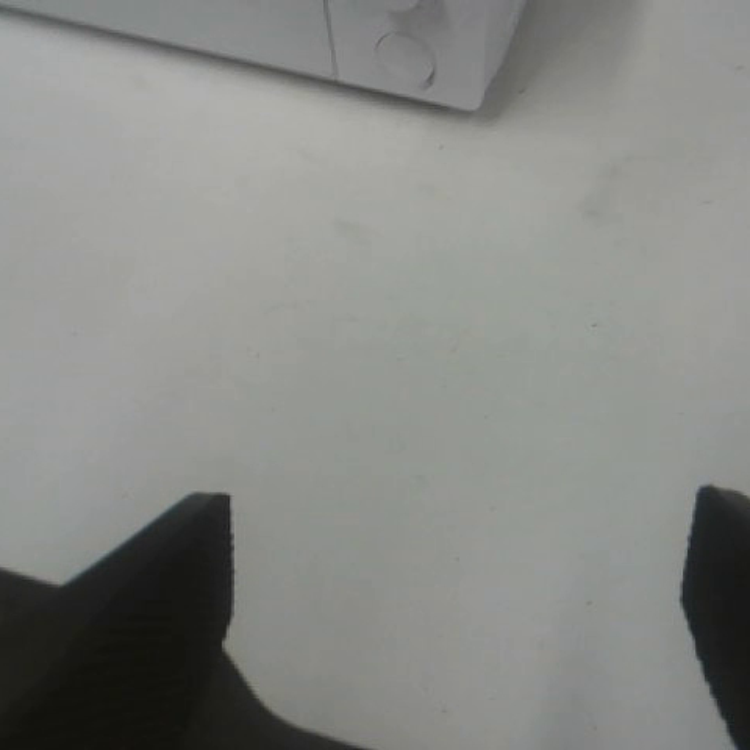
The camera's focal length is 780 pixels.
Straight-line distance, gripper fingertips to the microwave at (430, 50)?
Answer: Roughly 0.385 m.
